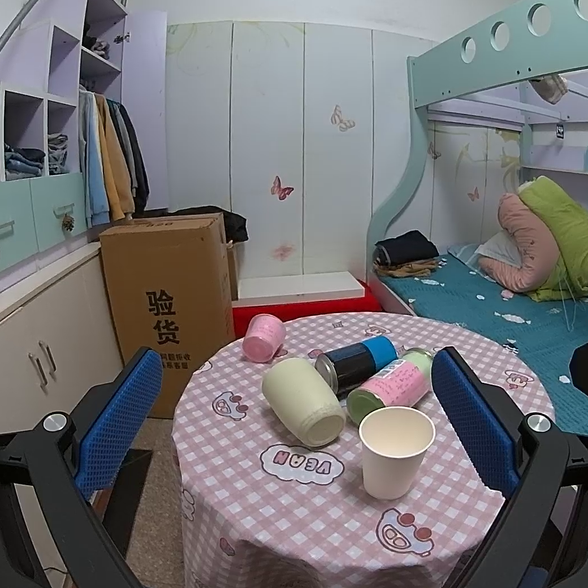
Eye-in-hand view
Looking through the camera, the bunk bed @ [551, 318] is about 115.7 centimeters away.
Edge to edge, the pink cup spans 6.5 centimeters.
Of the two, the pink cup and the cardboard box, the one nearest the camera is the pink cup.
From the viewpoint of this photo, the round table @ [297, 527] is 25.8 centimeters away.
The camera's distance to the cream jar comes out to 36.8 centimeters.
